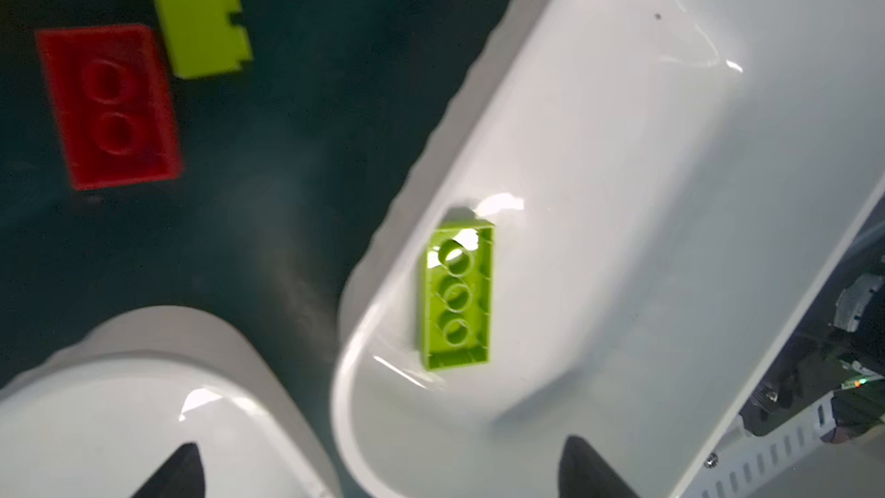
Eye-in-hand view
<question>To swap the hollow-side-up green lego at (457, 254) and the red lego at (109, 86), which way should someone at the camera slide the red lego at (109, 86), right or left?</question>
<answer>right</answer>
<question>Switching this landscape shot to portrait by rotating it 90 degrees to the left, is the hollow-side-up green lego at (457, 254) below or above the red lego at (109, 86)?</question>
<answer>above</answer>
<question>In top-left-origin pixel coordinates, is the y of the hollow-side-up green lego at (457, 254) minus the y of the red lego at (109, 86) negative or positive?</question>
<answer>positive</answer>
